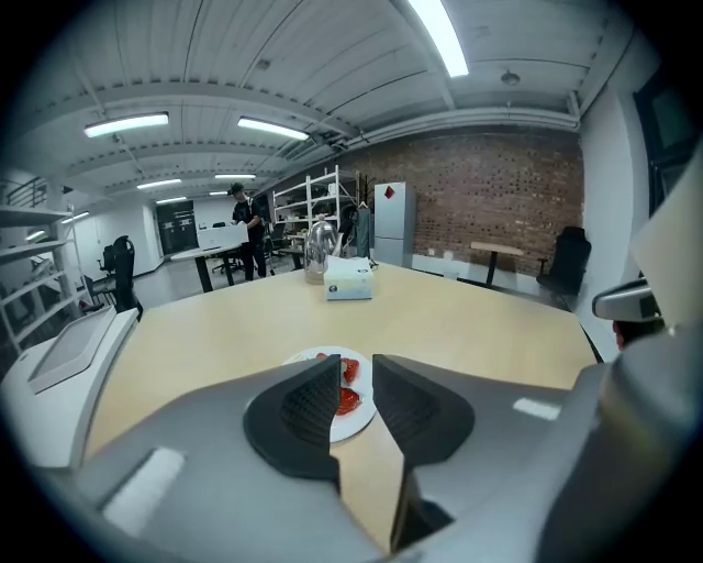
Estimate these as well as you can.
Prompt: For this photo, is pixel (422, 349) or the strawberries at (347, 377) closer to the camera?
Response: strawberries at (347, 377)

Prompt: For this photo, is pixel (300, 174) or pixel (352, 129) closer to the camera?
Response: pixel (352, 129)

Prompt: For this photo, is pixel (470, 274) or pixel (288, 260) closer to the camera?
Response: pixel (470, 274)

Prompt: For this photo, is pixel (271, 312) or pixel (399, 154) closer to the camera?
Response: pixel (271, 312)

